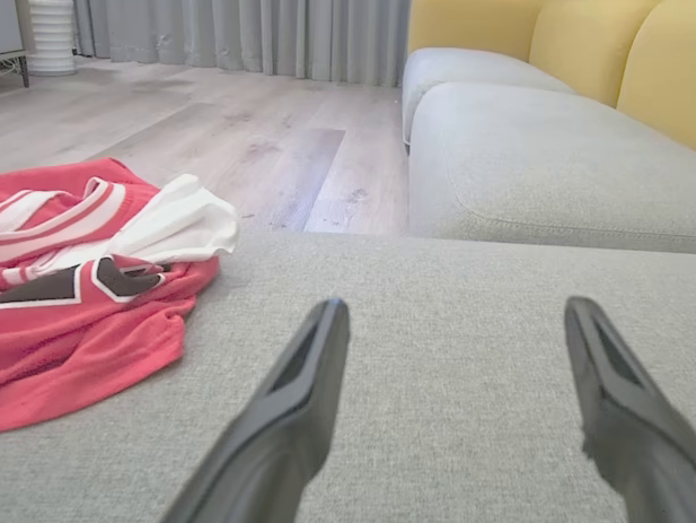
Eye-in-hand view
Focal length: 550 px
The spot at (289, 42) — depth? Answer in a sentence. The picture puts the spot at (289, 42) at a depth of 3.64 meters.
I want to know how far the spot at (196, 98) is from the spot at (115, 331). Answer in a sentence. The real-world distance between the spot at (196, 98) and the spot at (115, 331) is approximately 2.75 meters.
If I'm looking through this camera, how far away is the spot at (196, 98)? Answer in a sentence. The depth of the spot at (196, 98) is 2.86 meters.
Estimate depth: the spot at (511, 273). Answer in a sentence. In this image, the depth of the spot at (511, 273) is roughly 0.40 meters.
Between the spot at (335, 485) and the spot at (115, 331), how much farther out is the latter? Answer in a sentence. Subtracting the depth of the spot at (335, 485) from that of the spot at (115, 331) gives 0.07 meters.
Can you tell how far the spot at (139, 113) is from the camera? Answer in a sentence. The distance between the camera and the spot at (139, 113) comes out to 2.51 meters.
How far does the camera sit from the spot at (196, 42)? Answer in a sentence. In camera coordinates, the spot at (196, 42) has a depth of 3.70 meters.
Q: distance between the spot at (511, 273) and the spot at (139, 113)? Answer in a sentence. The vector from the spot at (511, 273) to the spot at (139, 113) has a length of 2.40 meters.
